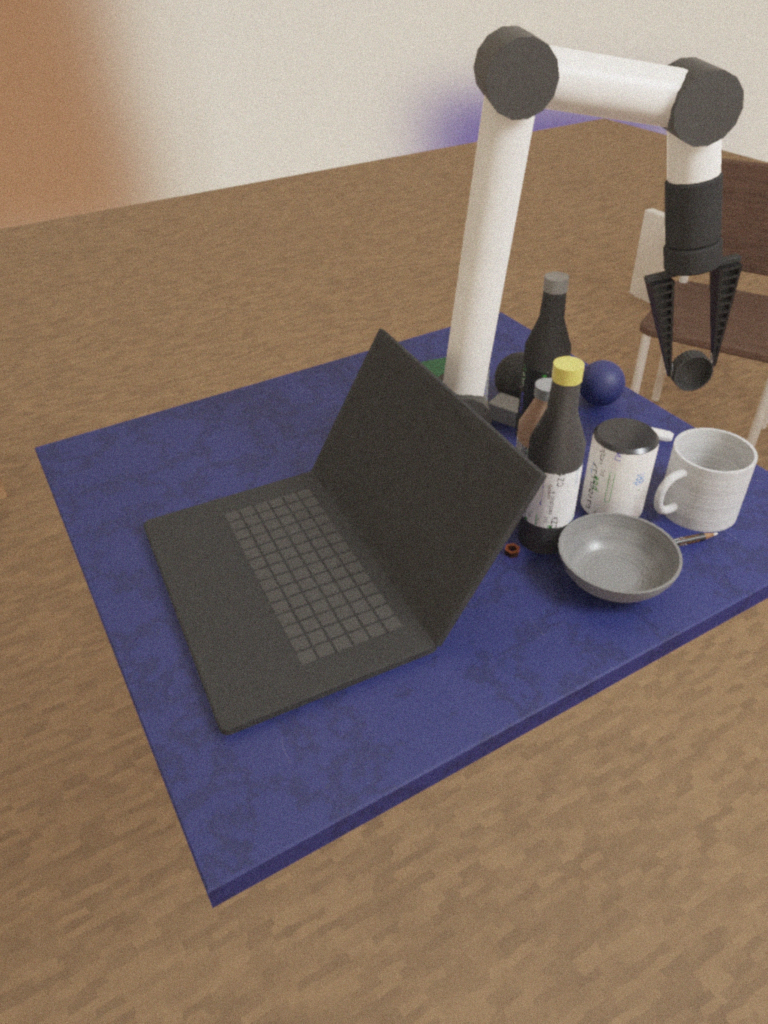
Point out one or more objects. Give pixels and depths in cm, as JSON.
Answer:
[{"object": "bottle", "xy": [556, 459], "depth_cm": 79.1}, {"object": "mug", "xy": [704, 488], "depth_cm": 86.4}]

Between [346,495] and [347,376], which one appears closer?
[346,495]

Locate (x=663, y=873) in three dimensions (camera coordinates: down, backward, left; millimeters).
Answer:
(711, -1482, -550)

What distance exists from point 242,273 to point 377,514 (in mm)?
3345

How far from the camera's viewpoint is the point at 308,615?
2.602ft

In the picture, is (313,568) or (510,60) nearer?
(510,60)

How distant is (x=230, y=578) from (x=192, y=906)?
3.095 ft

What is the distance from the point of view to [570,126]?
6.107 metres

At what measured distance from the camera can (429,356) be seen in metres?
1.255

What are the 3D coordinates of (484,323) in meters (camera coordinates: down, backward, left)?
(-0.207, -0.829, -0.111)

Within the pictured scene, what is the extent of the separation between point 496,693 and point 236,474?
475 mm

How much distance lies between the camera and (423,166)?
209.48 inches

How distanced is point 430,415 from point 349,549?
182mm

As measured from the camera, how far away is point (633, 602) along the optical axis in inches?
32.05

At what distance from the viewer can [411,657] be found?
2.468ft

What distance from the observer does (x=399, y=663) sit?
0.749 meters

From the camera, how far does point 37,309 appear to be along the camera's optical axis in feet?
11.829
